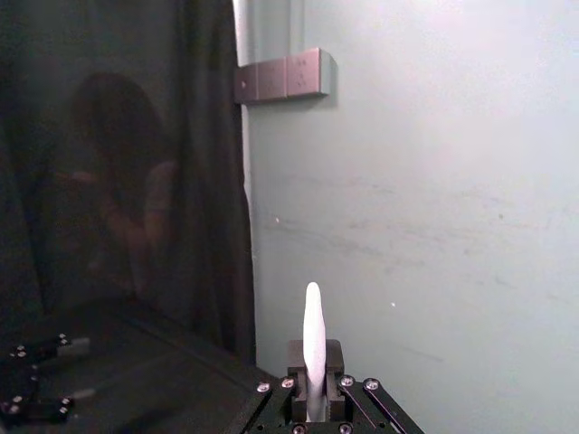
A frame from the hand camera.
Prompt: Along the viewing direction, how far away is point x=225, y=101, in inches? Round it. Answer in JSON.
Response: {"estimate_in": 35}

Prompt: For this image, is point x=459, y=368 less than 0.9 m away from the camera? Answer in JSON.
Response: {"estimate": true}

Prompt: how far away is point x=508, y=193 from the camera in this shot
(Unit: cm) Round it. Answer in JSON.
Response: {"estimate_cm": 59}

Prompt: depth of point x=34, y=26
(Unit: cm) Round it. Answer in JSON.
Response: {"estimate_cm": 68}

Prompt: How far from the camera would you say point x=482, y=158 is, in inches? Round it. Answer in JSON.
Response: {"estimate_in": 24}

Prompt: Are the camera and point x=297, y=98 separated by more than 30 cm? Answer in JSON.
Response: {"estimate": true}

